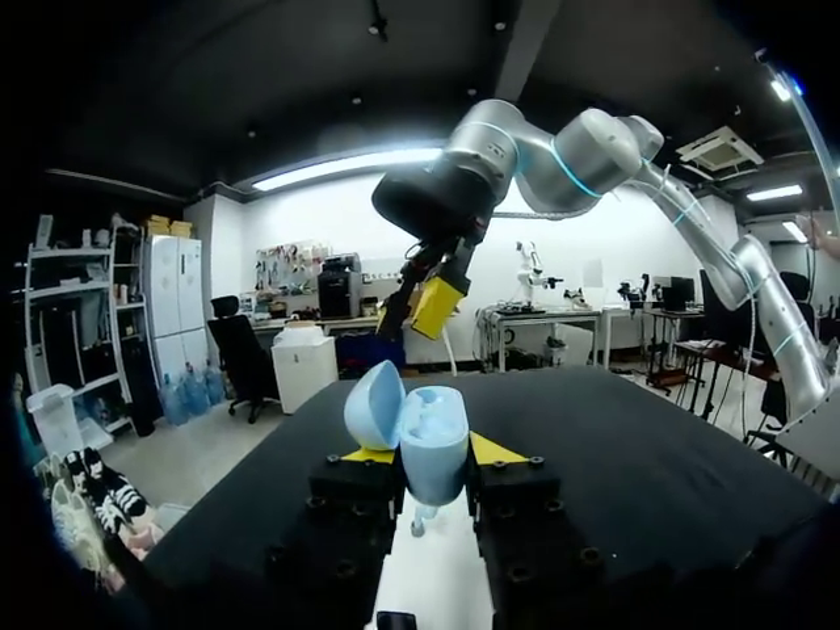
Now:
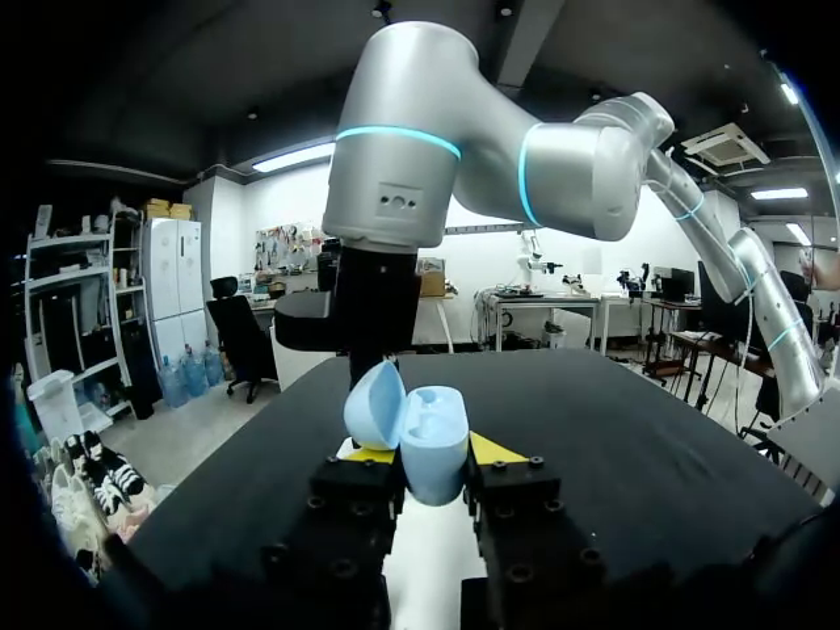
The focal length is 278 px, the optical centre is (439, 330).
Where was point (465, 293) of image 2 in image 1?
[466, 311]
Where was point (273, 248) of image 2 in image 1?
[274, 268]
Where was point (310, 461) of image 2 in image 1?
hidden
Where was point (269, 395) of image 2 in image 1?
[271, 416]
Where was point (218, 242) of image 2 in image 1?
[219, 260]
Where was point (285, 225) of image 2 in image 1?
[285, 244]
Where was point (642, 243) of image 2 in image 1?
[641, 254]
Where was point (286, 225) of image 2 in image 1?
[287, 244]
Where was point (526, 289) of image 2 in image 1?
[528, 305]
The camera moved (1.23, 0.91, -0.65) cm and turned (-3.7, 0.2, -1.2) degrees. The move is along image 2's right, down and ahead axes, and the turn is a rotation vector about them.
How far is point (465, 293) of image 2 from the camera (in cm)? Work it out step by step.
Same point in image 1: (466, 311)
Lens distortion: small
With the camera's turn undone = (466, 311) rotated by (3.7, -0.2, 1.2) degrees = (466, 293)
Disparity in x = 466 - 465 = 1 px, too small to triangulate
Depth by eye ≈ 302.3 cm
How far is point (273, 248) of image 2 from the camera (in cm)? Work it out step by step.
Same point in image 1: (274, 268)
Lens distortion: too large to triangulate
Depth by eye ≈ 298.6 cm
